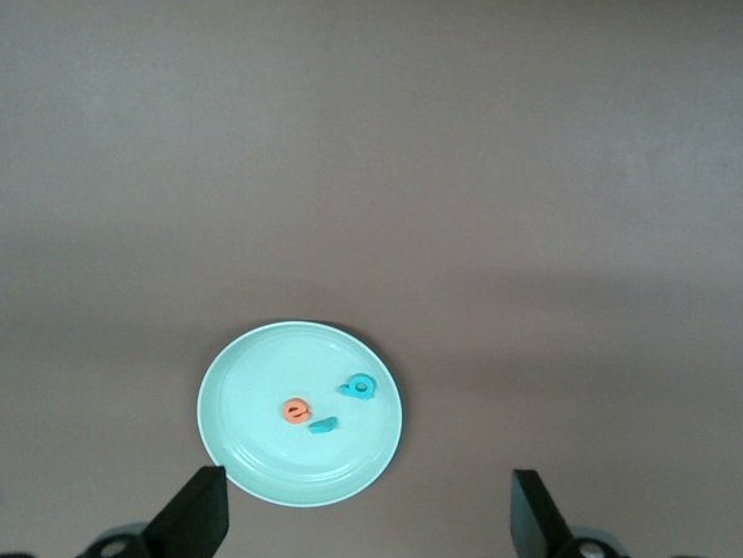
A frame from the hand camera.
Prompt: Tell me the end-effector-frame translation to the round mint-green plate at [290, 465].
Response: 10.7cm left, then 14.9cm down, then 32.9cm forward

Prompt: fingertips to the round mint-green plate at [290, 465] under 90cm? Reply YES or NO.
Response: YES

